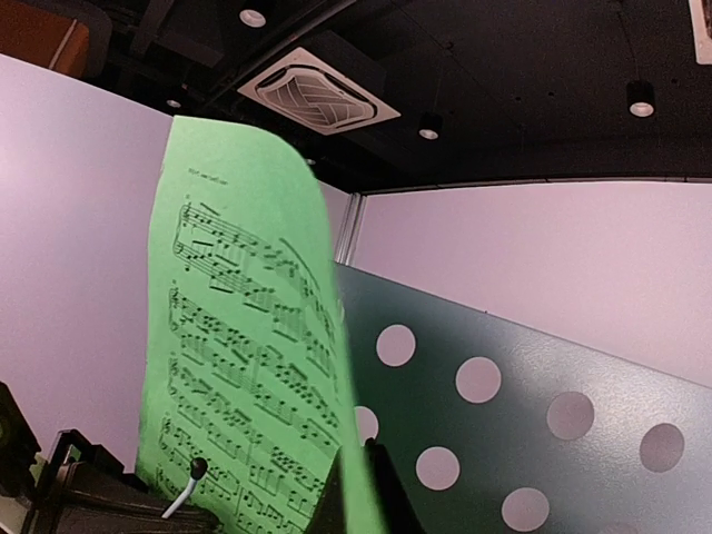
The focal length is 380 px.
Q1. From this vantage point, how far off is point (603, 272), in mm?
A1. About 447mm.

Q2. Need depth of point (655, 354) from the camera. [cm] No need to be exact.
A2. Depth: 37cm.

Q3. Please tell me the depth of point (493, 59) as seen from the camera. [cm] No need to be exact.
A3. Roughly 278cm from the viewpoint.

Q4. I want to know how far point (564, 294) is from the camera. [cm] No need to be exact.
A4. Maybe 48cm.

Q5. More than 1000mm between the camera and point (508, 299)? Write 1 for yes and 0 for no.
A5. 0

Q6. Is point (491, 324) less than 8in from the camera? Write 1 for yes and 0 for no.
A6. 1

